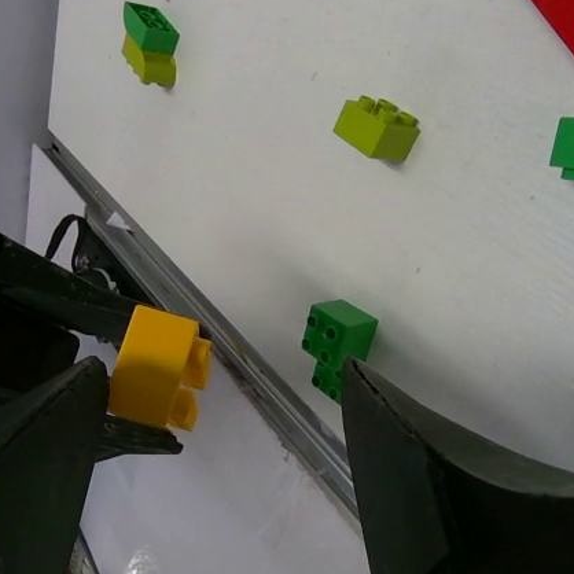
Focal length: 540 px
[request] If the fingertips moved straight toward the small green brick at x=147, y=26 and could travel 19 centimetres, would they reach it?
[reply] No
[request] To reach the lime brick at x=371, y=125, which vertical direction in the picture must the small green brick at x=147, y=26 travel?
[reply] down
[request] If the lime brick at x=371, y=125 were picked up and set down at the small green brick at x=147, y=26, which way would it have moved across the image: left or right?
[reply] left
[request] If the robot picked up the small green brick at x=147, y=26 and set it down at the lime brick at x=371, y=125, would the object move farther from the camera or closer to the camera?
[reply] closer
